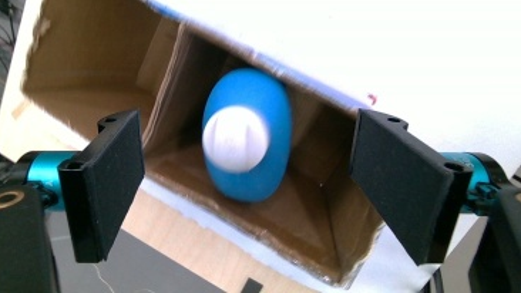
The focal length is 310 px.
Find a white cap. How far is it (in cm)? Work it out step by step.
Location: (237, 131)
Endpoints: (212, 116), (258, 162)
Apparent span = √((258 − 212)² + (162 − 116)²) = 65 px
Physical span ≈ 3.2 cm
Depth = focal length × physical span ÷ apparent span = 310 × 3.2 ÷ 65 = 15.3 cm
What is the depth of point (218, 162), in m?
0.154
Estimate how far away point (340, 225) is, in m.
0.228
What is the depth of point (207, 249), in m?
0.413
